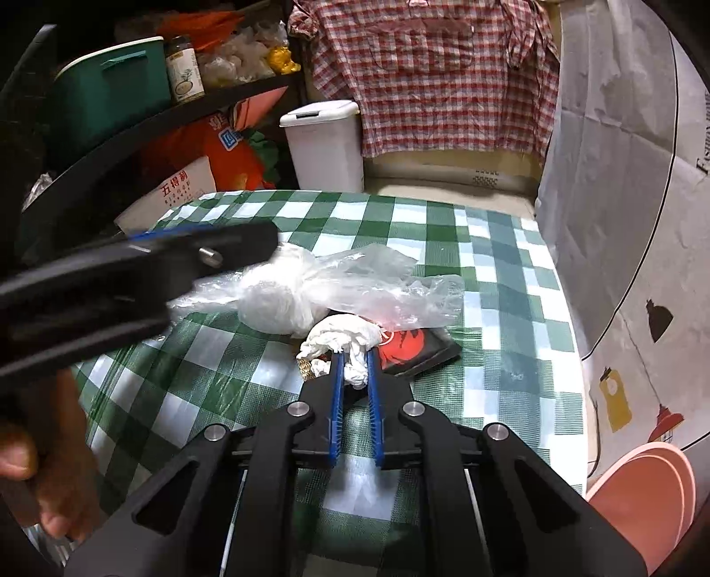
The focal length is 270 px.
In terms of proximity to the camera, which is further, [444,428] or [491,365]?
[491,365]

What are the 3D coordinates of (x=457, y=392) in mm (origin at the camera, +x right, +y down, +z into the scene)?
(55, 54, 133)

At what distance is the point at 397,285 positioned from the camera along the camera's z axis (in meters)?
0.144

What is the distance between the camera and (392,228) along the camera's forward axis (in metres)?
0.240

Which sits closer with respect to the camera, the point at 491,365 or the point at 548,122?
the point at 491,365

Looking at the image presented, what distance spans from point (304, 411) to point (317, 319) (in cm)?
7.0

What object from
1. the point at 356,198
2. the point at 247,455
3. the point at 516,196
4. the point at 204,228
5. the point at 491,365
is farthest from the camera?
the point at 516,196

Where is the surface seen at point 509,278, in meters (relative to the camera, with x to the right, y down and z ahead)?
(0.120, -0.010, 0.186)

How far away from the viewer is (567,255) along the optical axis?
534 mm

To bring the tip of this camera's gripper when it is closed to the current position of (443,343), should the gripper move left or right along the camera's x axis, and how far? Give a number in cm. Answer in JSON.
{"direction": "right", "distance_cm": 5.1}

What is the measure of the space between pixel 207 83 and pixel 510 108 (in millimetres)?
863

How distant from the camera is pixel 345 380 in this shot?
118 millimetres

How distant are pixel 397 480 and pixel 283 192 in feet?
1.037

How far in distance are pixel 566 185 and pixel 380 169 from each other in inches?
25.69

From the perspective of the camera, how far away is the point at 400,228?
240 millimetres

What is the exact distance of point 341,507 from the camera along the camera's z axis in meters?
0.099

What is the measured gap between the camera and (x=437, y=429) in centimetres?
6.5

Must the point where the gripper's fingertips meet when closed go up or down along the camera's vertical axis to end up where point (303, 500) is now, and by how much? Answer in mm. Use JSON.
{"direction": "down", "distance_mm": 65}

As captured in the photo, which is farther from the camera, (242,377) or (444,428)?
(242,377)

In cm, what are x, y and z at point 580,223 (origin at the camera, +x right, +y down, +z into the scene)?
(53.9, -16.0, 46.8)

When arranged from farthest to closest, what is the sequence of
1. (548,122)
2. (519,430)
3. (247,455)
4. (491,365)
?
1. (548,122)
2. (491,365)
3. (519,430)
4. (247,455)

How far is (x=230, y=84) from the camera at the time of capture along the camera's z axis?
496 mm

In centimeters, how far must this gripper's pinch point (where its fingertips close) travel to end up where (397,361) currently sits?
2.8

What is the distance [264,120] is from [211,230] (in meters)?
0.831

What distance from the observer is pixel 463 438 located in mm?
67

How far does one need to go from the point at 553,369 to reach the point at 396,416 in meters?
0.126

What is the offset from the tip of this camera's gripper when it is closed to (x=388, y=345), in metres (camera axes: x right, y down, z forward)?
(0.018, -0.005, 0.025)
